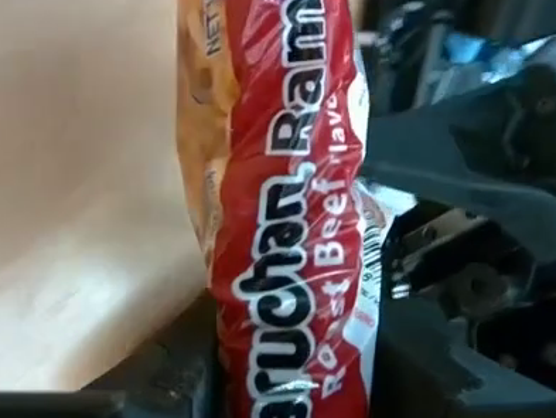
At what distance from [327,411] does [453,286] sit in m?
0.12

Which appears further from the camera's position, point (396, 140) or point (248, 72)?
point (396, 140)

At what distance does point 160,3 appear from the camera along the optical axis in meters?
0.16

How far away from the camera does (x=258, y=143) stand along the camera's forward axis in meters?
0.07

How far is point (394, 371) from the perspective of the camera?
0.249 feet

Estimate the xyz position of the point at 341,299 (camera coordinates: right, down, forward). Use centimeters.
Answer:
(1.0, 1.5, 7.4)

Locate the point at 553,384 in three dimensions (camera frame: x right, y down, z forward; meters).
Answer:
(0.093, 0.060, 0.160)

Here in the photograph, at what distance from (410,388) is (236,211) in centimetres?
3.8

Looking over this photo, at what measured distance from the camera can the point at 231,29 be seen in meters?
0.07

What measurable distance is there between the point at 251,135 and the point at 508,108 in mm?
110

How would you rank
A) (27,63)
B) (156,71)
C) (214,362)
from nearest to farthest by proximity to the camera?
(214,362) < (27,63) < (156,71)

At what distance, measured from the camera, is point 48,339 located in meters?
0.14

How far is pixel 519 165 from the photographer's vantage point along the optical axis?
14.4 cm

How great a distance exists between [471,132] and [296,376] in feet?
0.35

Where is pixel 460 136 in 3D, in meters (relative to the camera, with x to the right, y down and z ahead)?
(0.055, -0.022, 0.144)

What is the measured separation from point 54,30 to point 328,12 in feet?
0.26

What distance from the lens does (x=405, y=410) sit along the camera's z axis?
0.07 metres

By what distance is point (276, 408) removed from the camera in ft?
0.24

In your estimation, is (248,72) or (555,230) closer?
(248,72)

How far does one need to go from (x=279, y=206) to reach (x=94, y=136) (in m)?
0.09

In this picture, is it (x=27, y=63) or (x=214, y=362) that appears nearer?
(x=214, y=362)

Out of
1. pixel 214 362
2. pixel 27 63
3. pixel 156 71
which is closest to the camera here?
pixel 214 362

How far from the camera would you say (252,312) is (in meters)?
0.07
